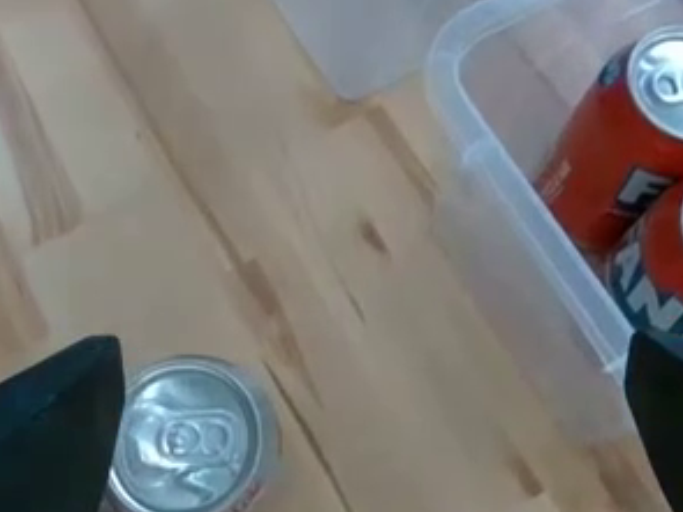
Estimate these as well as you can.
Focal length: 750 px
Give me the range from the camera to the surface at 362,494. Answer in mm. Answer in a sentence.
The camera is 365 mm from the surface at 362,494.
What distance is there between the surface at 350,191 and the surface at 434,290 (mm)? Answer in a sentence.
The distance is about 72 mm.
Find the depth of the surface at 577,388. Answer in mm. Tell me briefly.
About 388 mm.
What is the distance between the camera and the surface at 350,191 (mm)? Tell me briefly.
About 420 mm from the camera.
